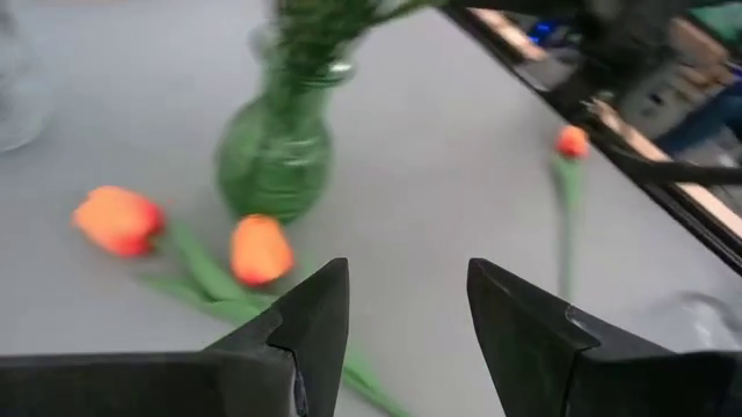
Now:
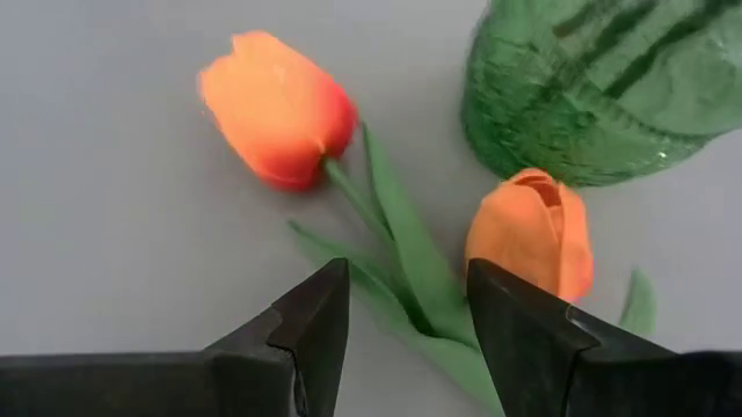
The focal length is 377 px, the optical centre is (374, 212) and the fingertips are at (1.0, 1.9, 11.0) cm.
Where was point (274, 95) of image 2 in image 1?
[118, 214]
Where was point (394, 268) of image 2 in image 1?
[195, 281]
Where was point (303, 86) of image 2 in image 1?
[133, 207]
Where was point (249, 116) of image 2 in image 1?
[106, 223]
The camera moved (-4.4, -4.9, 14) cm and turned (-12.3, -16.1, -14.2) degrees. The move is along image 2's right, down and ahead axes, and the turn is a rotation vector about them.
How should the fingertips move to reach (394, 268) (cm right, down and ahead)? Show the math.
Same point in image 1: (195, 281)
Lens distortion: small
Without the rotation = (195, 281) rotated by (12.3, 16.1, 14.2) degrees = (312, 168)
Parallax in y = 168 - 268 = -100 px
Pixels from centre = 168 - 212 = -44 px
Depth = (focal length · move down - pixels from centre · move ahead) / parallax = (377 · (-4.9) - (-44) · 14) / (-100) = (-1847.3 - (-616)) / (-100) = -1231.3 / (-100) = 12.3 cm
Right of the camera = (x - centre x) · depth / focal length = (394 - 374) · 12.3 / 377 = 0.7 cm
Down from the camera = (y - centre y) · depth / focal length = (268 - 212) · 12.3 / 377 = 1.8 cm
From the fingertips = (right, down, depth) - fingertips = (0.7, 1.8, 12.3) - (1.0, 1.9, 11.0) = (-0.3, -0.1, 1.3) cm
Would the fingertips close on that exact spot? maybe
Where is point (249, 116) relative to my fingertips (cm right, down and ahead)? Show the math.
Same point in image 1: (106, 223)
Lens distortion: small, but the point shifts too little to triangulate reliably
Estimated depth ≈ 10.6 cm
Right of the camera = (x - centre x) · depth / focal length = (249 - 374) · 10.6 / 377 = -3.5 cm
Down from the camera = (y - centre y) · depth / focal length = (116 - 212) · 10.6 / 377 = -2.7 cm
From the fingertips = (right, down, depth) - fingertips = (-3.5, -2.7, 10.6) - (1.0, 1.9, 11.0) = (-4.5, -4.6, -0.4) cm
Would the fingertips close on that exact spot? no
